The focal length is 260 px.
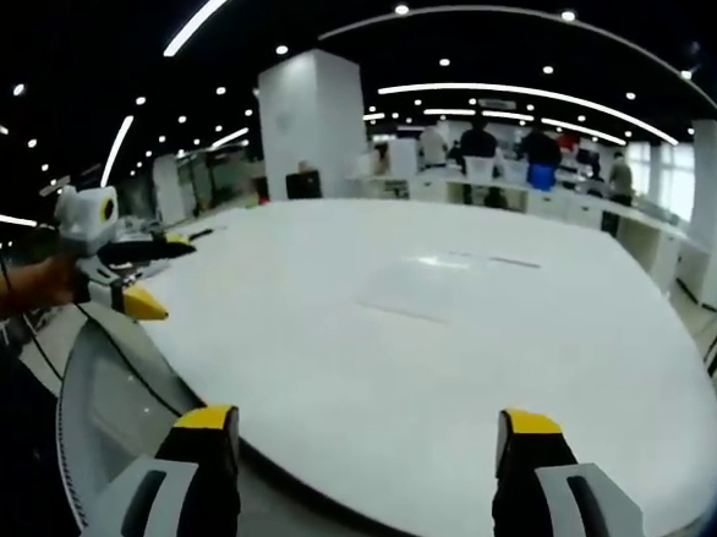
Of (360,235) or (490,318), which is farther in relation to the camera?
(360,235)

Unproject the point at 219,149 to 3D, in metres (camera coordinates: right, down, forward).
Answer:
(-2.845, -2.467, 4.361)

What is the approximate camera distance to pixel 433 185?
7.710ft

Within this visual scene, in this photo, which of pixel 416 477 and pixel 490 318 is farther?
pixel 490 318

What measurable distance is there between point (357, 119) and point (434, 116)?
271.5 centimetres

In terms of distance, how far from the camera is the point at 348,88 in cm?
250.3

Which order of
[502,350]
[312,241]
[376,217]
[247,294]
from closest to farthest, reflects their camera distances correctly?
[502,350], [247,294], [312,241], [376,217]

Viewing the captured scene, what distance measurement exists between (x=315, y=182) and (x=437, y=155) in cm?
215.8

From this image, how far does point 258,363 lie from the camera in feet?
1.050

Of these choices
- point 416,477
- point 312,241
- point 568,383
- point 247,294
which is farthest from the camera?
point 312,241

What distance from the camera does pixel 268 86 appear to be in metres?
2.300

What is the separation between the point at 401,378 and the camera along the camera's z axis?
28.4 cm

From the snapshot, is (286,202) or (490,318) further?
(286,202)

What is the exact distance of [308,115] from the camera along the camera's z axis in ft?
7.569

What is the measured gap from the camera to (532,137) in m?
2.346

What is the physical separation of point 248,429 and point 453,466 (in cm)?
21.2

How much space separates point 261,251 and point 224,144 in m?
5.040

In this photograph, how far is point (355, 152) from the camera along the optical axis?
290.5 cm

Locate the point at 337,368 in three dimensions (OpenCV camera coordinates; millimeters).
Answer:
(-27, 125, 307)

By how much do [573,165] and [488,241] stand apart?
490.9cm

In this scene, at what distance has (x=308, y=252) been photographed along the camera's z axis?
0.696 meters

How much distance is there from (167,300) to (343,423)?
1.776 ft

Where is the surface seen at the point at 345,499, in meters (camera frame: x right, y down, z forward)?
(-0.013, 0.195, 0.154)
